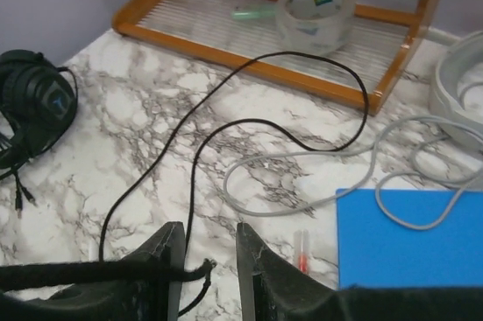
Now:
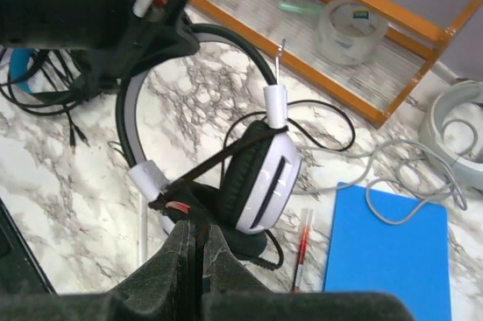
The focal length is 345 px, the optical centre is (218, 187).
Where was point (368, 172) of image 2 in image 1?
[374, 170]
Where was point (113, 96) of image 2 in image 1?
[64, 148]
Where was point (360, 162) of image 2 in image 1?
[361, 159]
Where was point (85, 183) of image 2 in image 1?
[30, 249]
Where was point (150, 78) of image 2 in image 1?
[103, 120]
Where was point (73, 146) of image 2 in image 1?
[19, 209]
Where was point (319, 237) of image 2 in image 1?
[323, 266]
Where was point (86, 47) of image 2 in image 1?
moved
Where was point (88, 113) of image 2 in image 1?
[37, 170]
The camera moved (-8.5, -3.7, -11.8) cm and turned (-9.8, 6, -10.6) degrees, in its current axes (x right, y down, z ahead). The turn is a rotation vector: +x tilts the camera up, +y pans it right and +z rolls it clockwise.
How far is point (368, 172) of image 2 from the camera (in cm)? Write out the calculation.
Same point in image 1: (374, 170)
Lens distortion: small
With the camera's turn undone = (374, 170) rotated by (9.8, -6, 10.6) degrees = (340, 137)
Disparity in y = 137 - 172 = -35 px
Pixels from centre = 137 - 187 = -50 px
Depth = (focal length * move down - pixels from centre * move ahead) / disparity = (345 * (-3.7) - (-50) * (-11.8)) / (-35) = (-1276.5 - 590) / (-35) = -1866.5 / (-35) = 53.3 cm
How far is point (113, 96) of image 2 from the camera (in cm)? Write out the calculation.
Same point in image 1: (64, 148)
Lens distortion: small
With the camera's turn undone = (64, 148) rotated by (9.8, -6, 10.6) degrees = (27, 48)
Disparity in x = 27 - 113 = -86 px
Pixels from centre = 27 - 218 = -191 px
Depth = (focal length * move right - pixels from centre * move ahead) / disparity = (345 * (-8.5) - (-191) * (-11.8)) / (-86) = (-2932.5 - 2253.8) / (-86) = -5186.3 / (-86) = 60.3 cm
